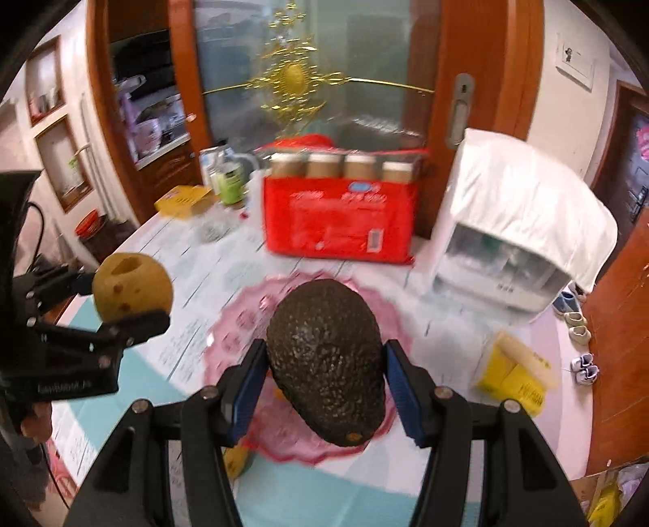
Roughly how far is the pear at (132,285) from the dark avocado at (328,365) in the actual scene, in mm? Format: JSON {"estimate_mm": 132}
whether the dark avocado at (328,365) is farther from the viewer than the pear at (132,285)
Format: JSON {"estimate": false}
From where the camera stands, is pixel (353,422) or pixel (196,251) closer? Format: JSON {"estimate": "pixel (353,422)"}
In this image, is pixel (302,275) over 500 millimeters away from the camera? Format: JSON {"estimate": false}
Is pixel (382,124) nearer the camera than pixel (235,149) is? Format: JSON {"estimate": true}
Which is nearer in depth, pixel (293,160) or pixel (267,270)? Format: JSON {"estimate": "pixel (293,160)"}
